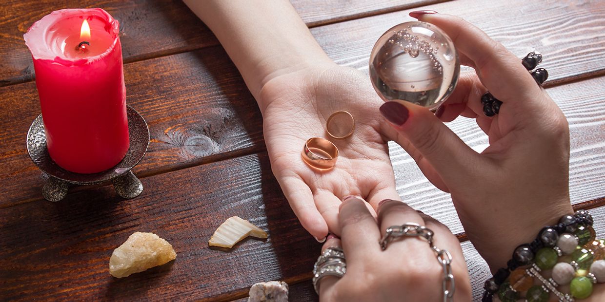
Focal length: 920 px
* **the red pillar candle seen at (80, 88) major axis length:** 11.8 cm
* **the metal candle holder seen at (73, 178) width across:** 8.3 cm
* **the red pillar candle seen at (80, 88) aperture needed:** 6.1 cm
* **sensor-to-metal candle holder seen at (73, 178) distance:** 68.9 cm
